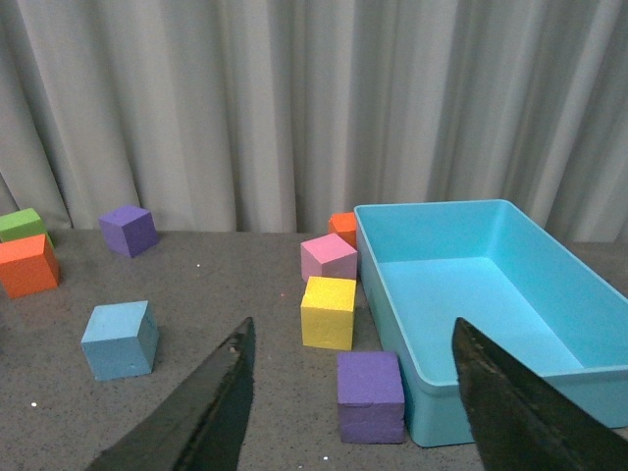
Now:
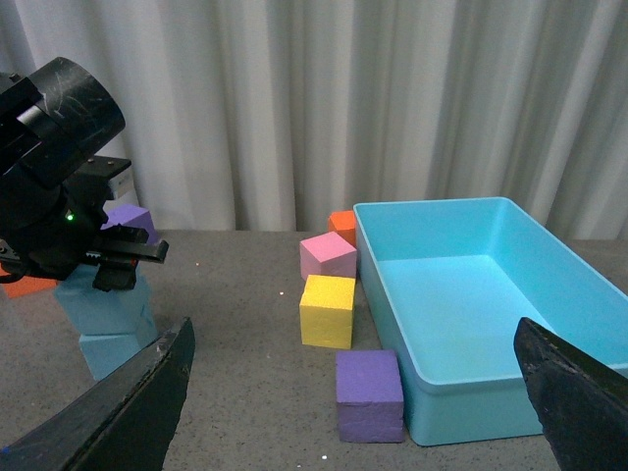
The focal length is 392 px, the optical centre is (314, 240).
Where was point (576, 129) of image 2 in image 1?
[575, 131]
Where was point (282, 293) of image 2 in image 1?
[282, 295]
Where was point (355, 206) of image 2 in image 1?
[356, 208]
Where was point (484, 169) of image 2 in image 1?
[484, 171]
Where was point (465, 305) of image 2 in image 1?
[465, 307]
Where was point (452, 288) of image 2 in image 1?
[452, 290]
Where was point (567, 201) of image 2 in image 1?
[567, 203]
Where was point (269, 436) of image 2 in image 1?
[270, 436]
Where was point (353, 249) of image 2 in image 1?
[354, 251]
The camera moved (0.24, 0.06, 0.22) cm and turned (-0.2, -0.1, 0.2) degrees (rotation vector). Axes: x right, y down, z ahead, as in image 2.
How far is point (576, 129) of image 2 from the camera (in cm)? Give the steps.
Match in image 1: (575, 131)
Lens distortion: small
Without the rotation = (575, 131) rotated by (0.2, 0.1, -0.2) degrees = (576, 128)
Disparity in y = 128 - 129 = -1 px, too small to triangulate
Estimated depth ~ 62.1 cm
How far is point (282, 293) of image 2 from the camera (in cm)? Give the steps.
Match in image 1: (282, 295)
Lens distortion: small
Without the rotation = (282, 295) rotated by (0.2, 0.1, -0.2) degrees = (283, 294)
Disparity in x = 283 - 282 = 1 px, too small to triangulate
Estimated depth ~ 56.3 cm
